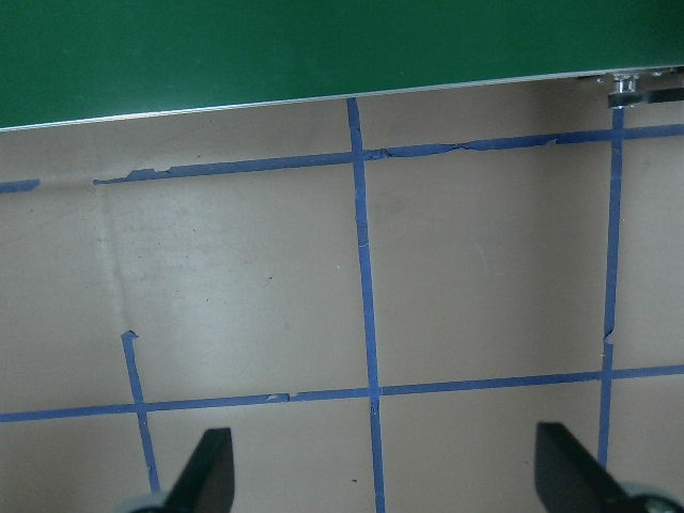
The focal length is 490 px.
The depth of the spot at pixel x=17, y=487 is 543 mm.
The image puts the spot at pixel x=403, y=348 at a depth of 500 mm.
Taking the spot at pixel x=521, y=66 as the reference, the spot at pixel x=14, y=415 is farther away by 154 mm.
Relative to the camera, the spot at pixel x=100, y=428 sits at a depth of 525 mm.
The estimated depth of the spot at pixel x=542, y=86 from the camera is 440 mm.
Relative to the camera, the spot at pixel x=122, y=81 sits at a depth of 374 mm.
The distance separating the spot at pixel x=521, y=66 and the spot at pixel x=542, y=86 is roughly 85 mm.
